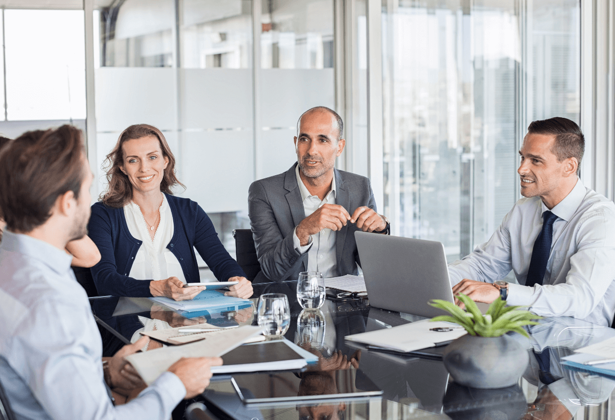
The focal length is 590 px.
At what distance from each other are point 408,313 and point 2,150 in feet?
4.14

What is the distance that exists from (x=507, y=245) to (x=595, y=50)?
226cm

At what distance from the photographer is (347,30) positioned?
220 inches

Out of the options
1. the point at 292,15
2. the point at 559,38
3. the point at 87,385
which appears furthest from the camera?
the point at 292,15

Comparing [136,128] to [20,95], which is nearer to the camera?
[136,128]

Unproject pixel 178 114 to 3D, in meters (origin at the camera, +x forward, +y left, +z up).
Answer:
(5.06, 1.10, 0.82)

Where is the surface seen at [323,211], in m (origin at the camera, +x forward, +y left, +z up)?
(2.44, -0.06, -0.01)

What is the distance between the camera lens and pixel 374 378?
1.27 m

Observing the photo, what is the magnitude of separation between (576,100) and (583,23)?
510 mm

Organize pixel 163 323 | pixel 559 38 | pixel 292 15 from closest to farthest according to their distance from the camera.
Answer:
1. pixel 163 323
2. pixel 559 38
3. pixel 292 15

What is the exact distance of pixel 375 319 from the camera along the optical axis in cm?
179

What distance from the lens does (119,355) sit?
4.32 ft

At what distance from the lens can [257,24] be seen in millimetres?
5297

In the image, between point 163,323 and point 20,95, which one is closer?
point 163,323

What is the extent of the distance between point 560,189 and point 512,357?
127 cm

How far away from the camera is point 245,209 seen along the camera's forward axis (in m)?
5.36

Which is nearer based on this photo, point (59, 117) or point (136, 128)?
point (136, 128)

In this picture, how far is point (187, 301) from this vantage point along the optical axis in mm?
1966

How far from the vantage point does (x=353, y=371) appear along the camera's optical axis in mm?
1312

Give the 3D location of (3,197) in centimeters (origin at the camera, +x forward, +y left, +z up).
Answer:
(101, 52, 2)

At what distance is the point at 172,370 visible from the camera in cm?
112

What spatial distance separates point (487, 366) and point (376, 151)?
3251 mm

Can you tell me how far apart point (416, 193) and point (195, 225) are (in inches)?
95.6
